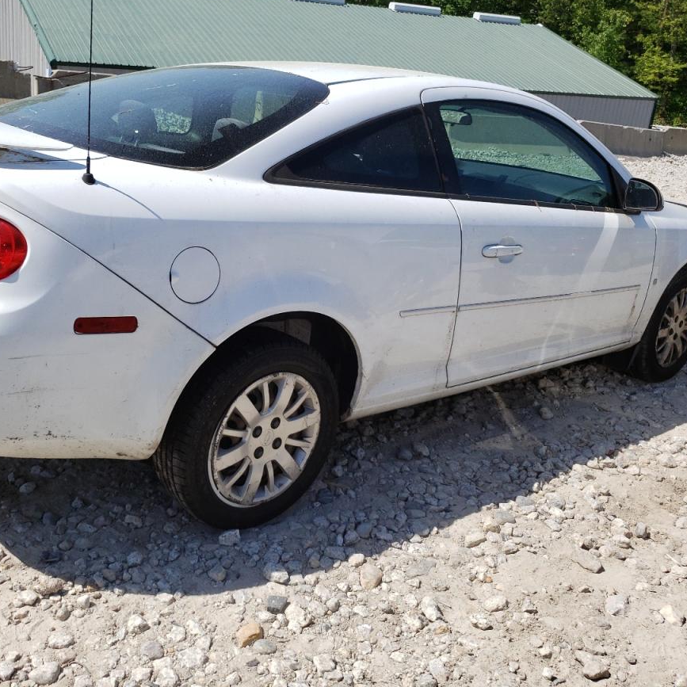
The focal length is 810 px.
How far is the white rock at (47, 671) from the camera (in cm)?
224.0
